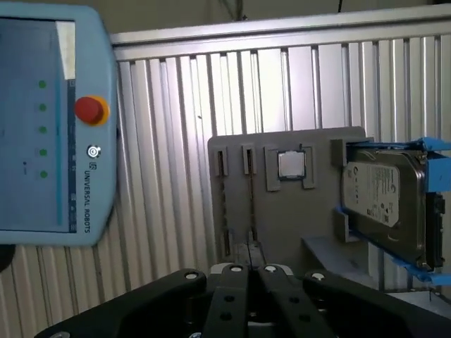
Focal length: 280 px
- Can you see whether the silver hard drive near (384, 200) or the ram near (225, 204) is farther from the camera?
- The ram.
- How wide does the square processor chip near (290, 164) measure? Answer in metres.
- 0.033 metres.
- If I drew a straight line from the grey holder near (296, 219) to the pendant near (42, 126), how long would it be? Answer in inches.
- 13.5 inches.
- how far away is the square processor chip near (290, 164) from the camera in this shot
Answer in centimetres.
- 35.4 centimetres.
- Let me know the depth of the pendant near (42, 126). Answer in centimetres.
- 34.1 centimetres.
